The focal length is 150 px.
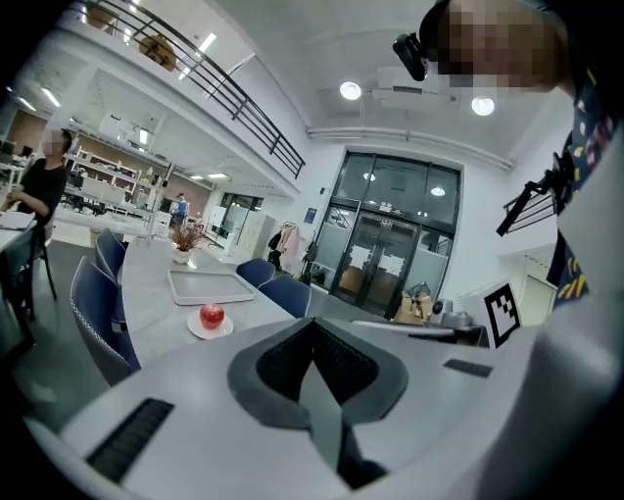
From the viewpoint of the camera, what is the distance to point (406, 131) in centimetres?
282.6

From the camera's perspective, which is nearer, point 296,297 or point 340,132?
point 296,297

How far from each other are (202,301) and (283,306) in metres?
0.55

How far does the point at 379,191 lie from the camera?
3791 mm

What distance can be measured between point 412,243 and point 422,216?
29.89 inches

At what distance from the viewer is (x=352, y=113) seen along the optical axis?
3.54m

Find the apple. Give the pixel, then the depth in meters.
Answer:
(212, 315), 0.381 meters

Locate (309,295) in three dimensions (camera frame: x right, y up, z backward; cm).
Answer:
(-2.0, -30.6, -97.0)

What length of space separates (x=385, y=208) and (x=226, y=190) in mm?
6399

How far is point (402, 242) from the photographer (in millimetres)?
3355

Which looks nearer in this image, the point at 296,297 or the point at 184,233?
the point at 184,233

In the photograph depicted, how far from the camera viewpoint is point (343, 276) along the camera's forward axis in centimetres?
385.6

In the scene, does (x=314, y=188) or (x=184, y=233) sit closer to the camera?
(x=184, y=233)

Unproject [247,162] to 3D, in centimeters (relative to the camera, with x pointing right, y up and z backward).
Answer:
(-138.4, 187.8, -274.5)

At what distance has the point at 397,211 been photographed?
3.43 m

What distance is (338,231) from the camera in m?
4.08

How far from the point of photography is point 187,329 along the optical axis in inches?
13.23

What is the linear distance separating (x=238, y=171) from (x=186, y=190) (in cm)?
362.7
